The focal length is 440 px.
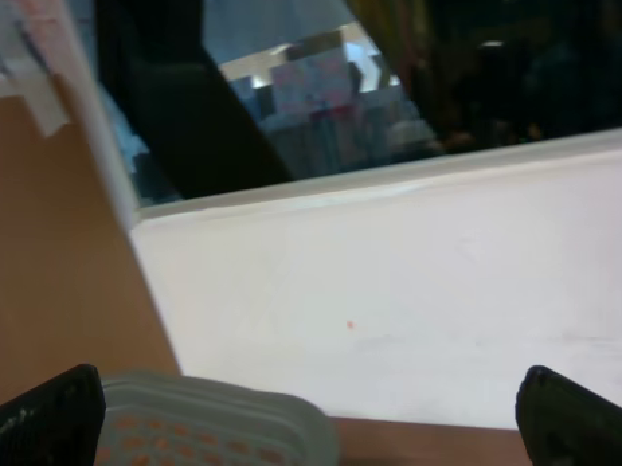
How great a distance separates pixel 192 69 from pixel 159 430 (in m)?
0.473

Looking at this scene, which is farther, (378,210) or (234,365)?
(234,365)

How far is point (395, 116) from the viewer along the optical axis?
55.1 cm

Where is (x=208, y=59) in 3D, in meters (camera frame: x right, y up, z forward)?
(-0.143, 0.242, 0.606)

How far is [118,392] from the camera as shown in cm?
40.9

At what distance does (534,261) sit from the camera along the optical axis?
507 millimetres

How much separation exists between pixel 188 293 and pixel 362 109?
400 mm

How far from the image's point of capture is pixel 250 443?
1.102 feet

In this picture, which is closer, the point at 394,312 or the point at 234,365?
the point at 394,312

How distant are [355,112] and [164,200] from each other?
1.159 feet

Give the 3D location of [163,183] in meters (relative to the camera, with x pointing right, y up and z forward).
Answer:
(-0.242, 0.081, 0.712)

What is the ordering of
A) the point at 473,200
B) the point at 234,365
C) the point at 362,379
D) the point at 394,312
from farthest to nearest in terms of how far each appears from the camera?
the point at 234,365 > the point at 362,379 > the point at 394,312 > the point at 473,200

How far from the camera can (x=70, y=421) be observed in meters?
0.084

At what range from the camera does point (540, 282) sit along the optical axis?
512 mm

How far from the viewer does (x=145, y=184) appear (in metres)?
0.722

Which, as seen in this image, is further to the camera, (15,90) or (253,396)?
(15,90)

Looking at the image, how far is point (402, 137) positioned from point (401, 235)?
12.5cm

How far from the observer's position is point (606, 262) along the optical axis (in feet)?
1.575

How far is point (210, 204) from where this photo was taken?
66.2 centimetres

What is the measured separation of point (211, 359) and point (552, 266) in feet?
1.779

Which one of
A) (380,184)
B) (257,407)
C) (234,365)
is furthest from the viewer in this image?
(234,365)

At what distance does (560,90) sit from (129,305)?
2.169 feet

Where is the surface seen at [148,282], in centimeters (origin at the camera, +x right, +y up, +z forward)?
(-27.3, -8.3, 72.9)
